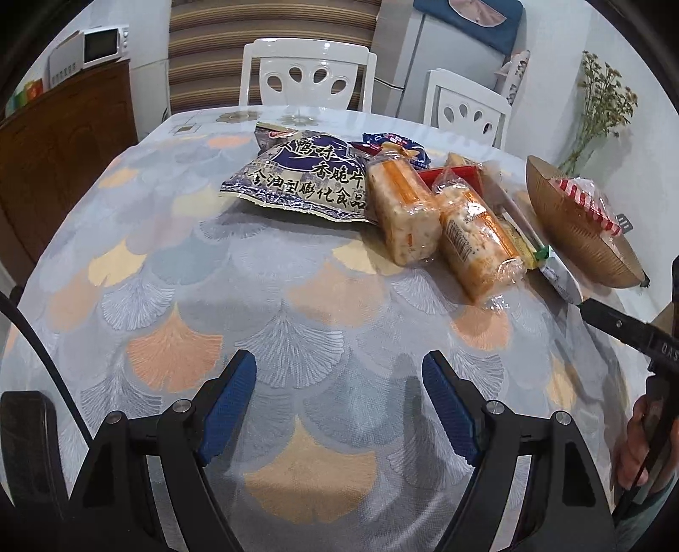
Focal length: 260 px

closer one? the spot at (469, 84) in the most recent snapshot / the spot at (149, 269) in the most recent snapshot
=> the spot at (149, 269) in the most recent snapshot
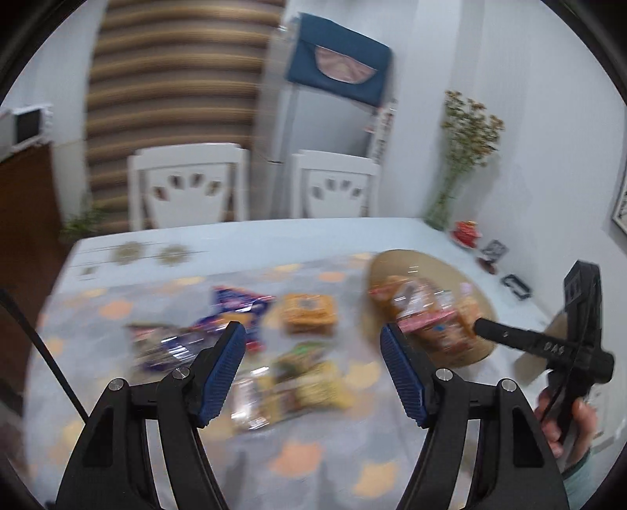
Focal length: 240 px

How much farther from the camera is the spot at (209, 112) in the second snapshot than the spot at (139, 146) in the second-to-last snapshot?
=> 100.5 cm
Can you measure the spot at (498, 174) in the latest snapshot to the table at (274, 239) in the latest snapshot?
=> 83.1 cm
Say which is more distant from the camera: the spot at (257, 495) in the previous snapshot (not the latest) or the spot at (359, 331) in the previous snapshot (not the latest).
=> the spot at (359, 331) in the previous snapshot (not the latest)
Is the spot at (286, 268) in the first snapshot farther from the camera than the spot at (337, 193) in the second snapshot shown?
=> no
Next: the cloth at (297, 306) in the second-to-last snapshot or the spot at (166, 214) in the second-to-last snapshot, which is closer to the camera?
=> the cloth at (297, 306) in the second-to-last snapshot
